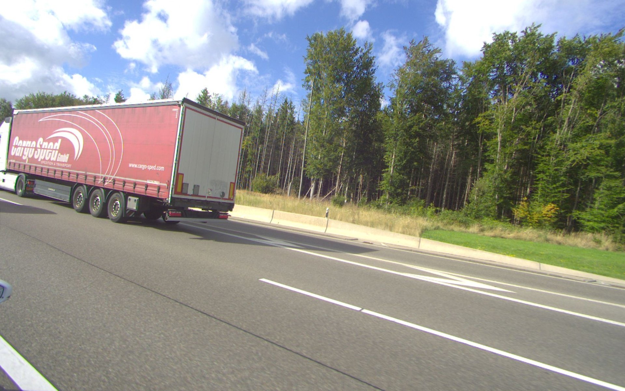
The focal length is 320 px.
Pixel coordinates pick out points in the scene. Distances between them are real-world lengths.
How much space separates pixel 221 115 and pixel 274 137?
65.4m

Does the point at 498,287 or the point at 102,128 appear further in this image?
the point at 102,128

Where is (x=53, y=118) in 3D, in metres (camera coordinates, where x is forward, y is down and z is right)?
(13.85, -3.57, -11.23)

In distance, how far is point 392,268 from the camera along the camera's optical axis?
905 cm

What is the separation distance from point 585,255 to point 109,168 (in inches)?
951

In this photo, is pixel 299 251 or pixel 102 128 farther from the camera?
pixel 102 128

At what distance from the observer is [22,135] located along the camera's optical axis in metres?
15.5

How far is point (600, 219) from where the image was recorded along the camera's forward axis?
105 feet

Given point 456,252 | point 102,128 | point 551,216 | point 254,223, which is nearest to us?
point 102,128

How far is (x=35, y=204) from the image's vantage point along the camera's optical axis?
13.2m

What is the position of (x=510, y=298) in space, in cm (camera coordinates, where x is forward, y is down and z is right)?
(726, 205, 444)

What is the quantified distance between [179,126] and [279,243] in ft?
15.8

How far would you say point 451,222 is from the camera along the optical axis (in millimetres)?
29986

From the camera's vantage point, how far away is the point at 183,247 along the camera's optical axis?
27.0ft

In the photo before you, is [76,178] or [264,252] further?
[76,178]

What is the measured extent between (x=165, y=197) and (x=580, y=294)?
12.2 metres

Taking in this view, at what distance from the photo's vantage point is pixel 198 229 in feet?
39.8

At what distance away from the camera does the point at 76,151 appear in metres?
12.5

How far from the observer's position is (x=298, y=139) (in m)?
71.4

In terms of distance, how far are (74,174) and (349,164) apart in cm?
5278

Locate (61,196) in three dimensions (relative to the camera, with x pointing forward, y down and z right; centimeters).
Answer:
(1288, -30, -1012)

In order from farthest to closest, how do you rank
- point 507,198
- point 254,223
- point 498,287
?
1. point 507,198
2. point 254,223
3. point 498,287

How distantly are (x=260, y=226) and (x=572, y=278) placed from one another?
1377 cm
